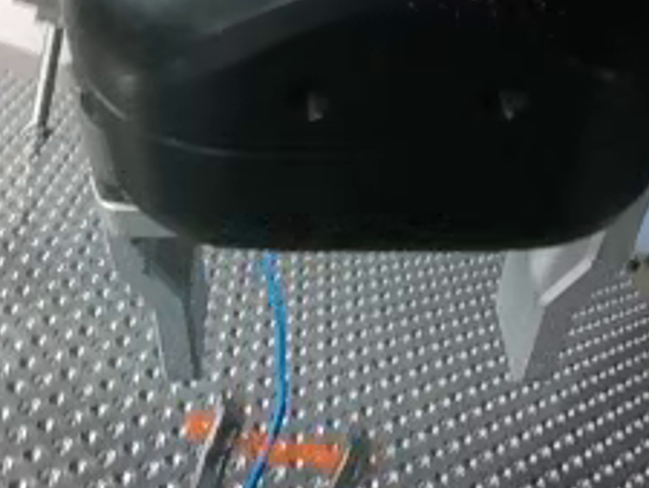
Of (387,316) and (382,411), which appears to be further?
(387,316)

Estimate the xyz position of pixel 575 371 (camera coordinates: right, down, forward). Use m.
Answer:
(0.173, 0.088, 0.609)

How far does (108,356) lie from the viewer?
0.45 m

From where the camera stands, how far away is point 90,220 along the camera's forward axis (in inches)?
22.02

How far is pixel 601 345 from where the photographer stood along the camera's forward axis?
0.66 m

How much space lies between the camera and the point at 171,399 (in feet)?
1.42

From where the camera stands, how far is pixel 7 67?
2.400ft

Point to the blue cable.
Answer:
[281,359]

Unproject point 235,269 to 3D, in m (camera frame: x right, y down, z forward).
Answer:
(-0.058, 0.017, 0.569)

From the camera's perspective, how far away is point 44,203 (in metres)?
0.56

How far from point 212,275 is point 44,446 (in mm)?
196

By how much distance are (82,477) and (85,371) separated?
76 mm

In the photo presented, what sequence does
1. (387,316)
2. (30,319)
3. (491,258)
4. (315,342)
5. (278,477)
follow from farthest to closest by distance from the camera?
(491,258), (387,316), (315,342), (30,319), (278,477)

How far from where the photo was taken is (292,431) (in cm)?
44.4

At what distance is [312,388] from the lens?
0.48m

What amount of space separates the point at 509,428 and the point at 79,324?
254 millimetres

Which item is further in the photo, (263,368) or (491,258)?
(491,258)

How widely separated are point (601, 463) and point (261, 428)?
8.41 inches
